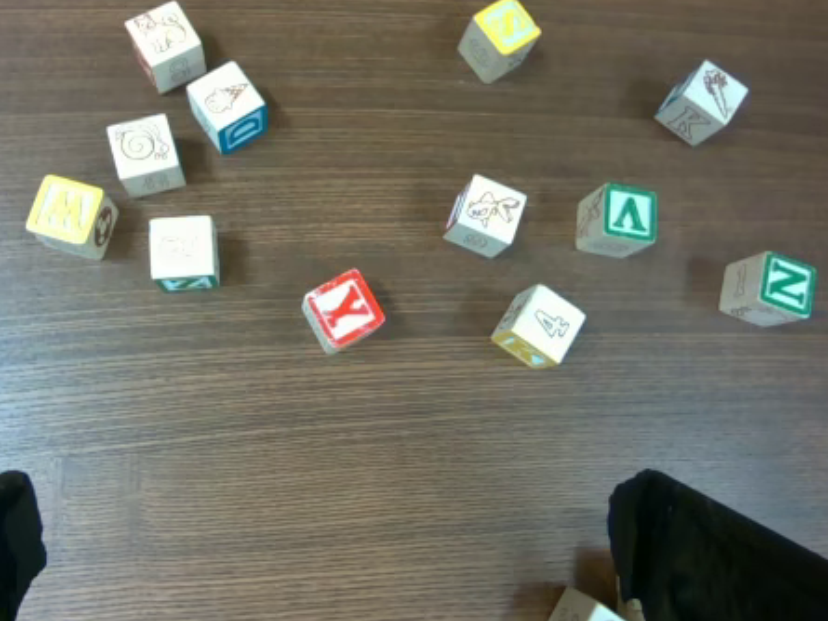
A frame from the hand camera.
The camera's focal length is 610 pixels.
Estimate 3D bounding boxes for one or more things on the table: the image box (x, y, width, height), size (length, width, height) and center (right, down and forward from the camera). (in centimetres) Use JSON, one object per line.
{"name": "wooden letter block", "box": [26, 175, 93, 85], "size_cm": [3.3, 3.2, 3.1], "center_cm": [-16.8, -4.3, 28.4]}
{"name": "wooden letter block", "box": [149, 216, 71, 76], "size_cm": [3.3, 3.1, 3.1], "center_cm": [-11.3, -2.7, 29.3]}
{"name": "wooden letter block", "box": [491, 284, 95, 84], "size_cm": [3.3, 3.2, 3.1], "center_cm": [6.1, 0.9, 32.5]}
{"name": "wooden letter block", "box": [106, 113, 80, 84], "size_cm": [3.1, 3.0, 3.1], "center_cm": [-13.7, -7.7, 29.7]}
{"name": "wooden letter block", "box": [445, 175, 82, 83], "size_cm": [3.3, 3.1, 3.1], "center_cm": [3.5, -4.8, 33.1]}
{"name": "wooden letter block", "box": [188, 61, 80, 93], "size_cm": [3.3, 3.3, 3.1], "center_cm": [-9.9, -10.5, 31.2]}
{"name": "wooden letter block", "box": [720, 251, 97, 76], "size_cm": [3.4, 3.2, 3.0], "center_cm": [19.3, -1.0, 35.9]}
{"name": "wooden letter block", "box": [577, 182, 80, 76], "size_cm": [3.4, 3.1, 3.0], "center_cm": [10.8, -4.7, 34.7]}
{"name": "wooden letter block", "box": [655, 61, 93, 84], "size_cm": [3.5, 3.2, 3.0], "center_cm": [16.6, -12.2, 37.5]}

